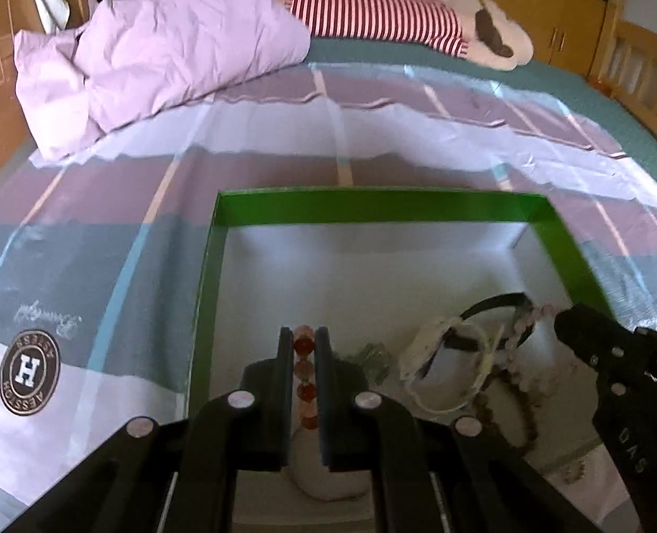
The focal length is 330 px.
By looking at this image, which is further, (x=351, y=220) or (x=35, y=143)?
(x=35, y=143)

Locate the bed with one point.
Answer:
[645,93]

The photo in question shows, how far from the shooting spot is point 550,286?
0.23 metres

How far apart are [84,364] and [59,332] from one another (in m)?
0.05

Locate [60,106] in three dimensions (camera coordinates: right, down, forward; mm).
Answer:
(-370, -224, 298)

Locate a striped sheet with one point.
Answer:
(247, 182)

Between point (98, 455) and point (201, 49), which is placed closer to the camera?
point (98, 455)

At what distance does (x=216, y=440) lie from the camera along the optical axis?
6.1 centimetres

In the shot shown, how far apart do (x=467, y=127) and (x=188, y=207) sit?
0.41 m

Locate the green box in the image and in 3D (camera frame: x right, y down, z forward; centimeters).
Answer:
(375,206), at (3.4, -4.2, 23.0)

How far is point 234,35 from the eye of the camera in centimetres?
42.1

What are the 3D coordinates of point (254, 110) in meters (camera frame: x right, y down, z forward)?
(-0.103, -0.224, 0.423)

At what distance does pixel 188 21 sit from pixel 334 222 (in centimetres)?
46.0

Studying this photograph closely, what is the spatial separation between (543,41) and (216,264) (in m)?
1.55

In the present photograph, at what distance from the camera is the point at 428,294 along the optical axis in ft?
0.83

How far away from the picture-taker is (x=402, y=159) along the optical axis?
14.26 inches

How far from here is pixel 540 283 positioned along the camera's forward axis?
0.25 metres

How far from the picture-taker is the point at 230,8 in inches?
16.69

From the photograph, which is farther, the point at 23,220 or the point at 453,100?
the point at 453,100

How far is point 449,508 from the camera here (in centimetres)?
5.7
